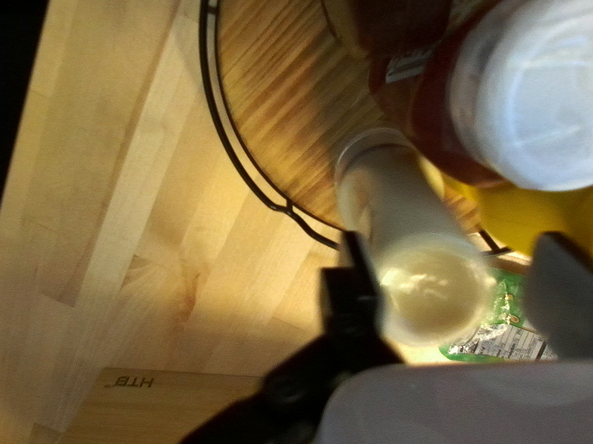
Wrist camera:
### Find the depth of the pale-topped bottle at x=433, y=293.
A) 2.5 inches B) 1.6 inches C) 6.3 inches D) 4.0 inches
C

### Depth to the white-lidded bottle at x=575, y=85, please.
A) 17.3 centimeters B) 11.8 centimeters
B

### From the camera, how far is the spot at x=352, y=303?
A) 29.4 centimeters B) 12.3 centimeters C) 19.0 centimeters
B

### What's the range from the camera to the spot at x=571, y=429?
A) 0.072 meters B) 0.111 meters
A

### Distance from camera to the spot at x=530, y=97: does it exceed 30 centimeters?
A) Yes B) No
B

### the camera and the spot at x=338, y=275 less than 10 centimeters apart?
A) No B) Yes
A

